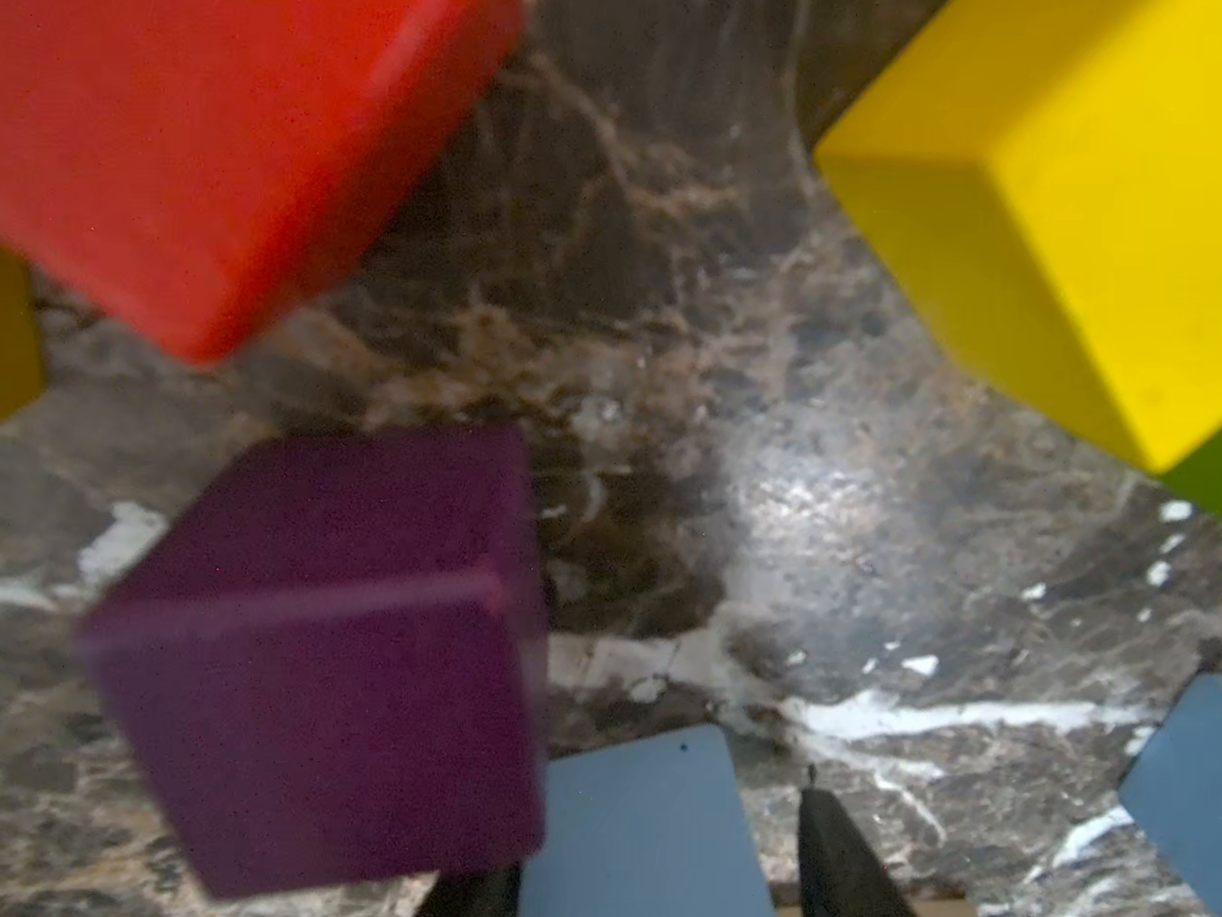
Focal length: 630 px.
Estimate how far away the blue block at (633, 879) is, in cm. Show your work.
Physical size: about 3.1 cm
Edge pixels: (521, 879), (765, 879)
Size in the image = 765 - 521 = 244 px
Distance from the camera = focal length * physical size / size in the image = 630 * 3.1 / 244 = 8.0 cm
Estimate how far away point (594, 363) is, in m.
0.069
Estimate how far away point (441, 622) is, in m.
0.045
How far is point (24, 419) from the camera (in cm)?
6.2
